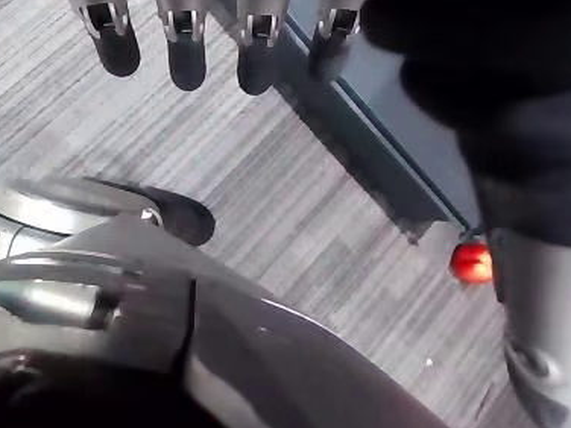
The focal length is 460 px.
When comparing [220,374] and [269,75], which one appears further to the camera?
[269,75]

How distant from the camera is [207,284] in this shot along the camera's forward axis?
14.7 cm

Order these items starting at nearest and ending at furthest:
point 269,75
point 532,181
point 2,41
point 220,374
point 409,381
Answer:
point 532,181, point 220,374, point 269,75, point 2,41, point 409,381

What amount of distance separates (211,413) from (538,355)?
7.2 centimetres

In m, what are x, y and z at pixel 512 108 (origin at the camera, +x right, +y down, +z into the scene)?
(0.033, -0.016, 0.070)

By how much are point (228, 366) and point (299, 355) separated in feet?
0.065

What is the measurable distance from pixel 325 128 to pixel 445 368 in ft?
1.270

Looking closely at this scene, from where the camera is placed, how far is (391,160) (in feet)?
1.782

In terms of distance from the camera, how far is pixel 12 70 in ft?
1.672

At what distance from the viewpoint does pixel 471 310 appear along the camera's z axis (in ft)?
2.382

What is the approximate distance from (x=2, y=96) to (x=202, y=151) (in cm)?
24.5

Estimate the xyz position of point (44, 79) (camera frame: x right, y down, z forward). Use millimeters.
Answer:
(-289, -162, 522)

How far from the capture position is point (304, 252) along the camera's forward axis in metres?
0.636

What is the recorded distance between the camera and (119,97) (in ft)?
1.815

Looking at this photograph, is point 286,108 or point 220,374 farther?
point 286,108

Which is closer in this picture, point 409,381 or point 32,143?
point 32,143

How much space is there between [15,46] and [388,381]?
0.572m

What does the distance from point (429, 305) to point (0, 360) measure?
661 millimetres

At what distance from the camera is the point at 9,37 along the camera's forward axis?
508 mm

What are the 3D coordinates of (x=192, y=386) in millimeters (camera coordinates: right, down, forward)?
(-21, 38, 101)

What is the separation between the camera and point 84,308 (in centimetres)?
12.5

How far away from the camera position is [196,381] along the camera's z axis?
10.2 centimetres

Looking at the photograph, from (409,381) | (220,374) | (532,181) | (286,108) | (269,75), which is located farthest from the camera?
(409,381)
